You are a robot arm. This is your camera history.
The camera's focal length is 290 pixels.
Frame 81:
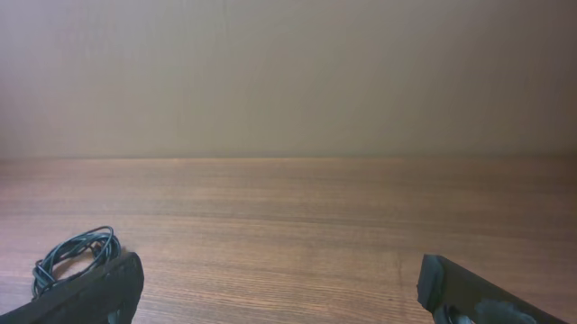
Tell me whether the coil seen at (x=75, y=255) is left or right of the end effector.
left
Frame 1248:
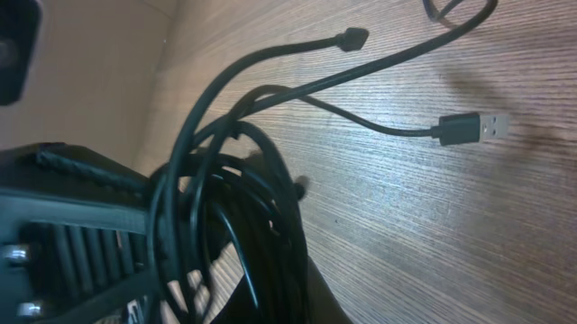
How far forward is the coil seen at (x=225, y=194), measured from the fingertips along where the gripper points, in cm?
1.0
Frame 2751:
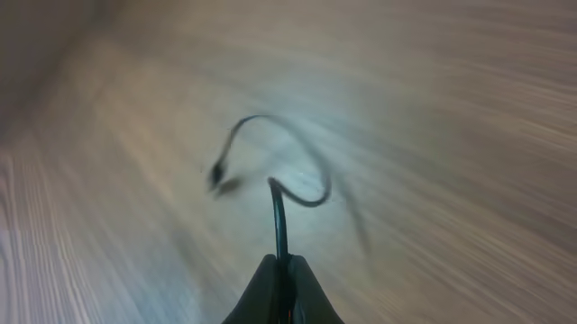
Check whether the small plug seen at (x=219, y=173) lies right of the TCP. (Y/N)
N.
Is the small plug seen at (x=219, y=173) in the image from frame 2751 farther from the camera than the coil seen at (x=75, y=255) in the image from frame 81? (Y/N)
N.
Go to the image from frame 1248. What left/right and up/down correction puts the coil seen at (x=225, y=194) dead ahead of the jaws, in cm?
left by 1.9, then up by 2.2
